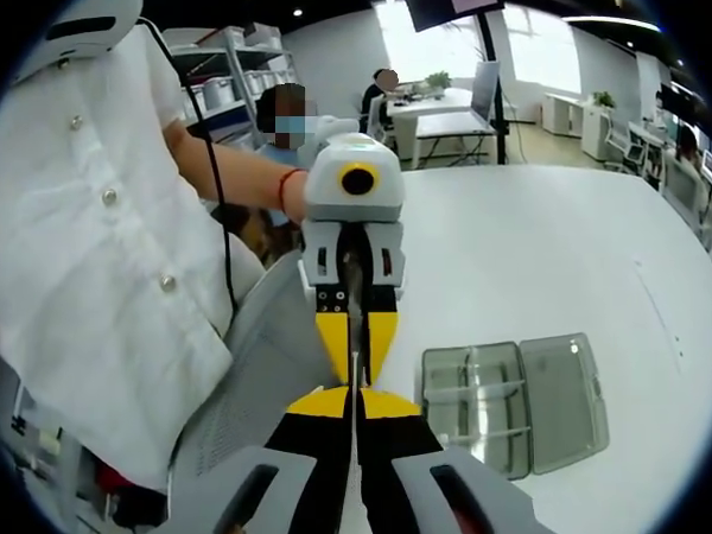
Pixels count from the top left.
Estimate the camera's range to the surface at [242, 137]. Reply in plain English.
From the lens, the surface at [242, 137] is about 1698 millimeters away.
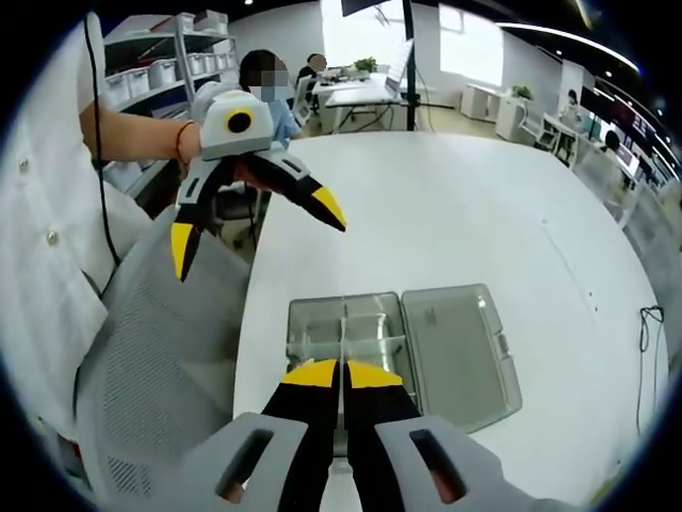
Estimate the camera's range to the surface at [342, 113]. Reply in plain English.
From the lens, the surface at [342, 113] is about 1781 millimeters away.
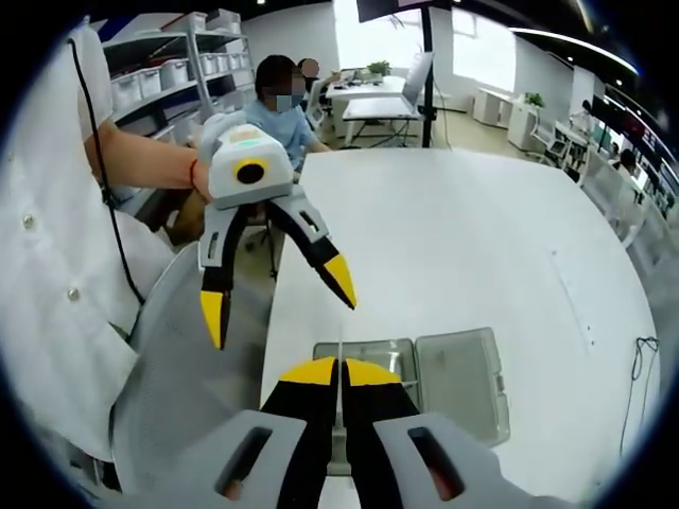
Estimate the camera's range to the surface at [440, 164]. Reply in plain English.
From the lens, the surface at [440, 164] is about 576 millimeters away.
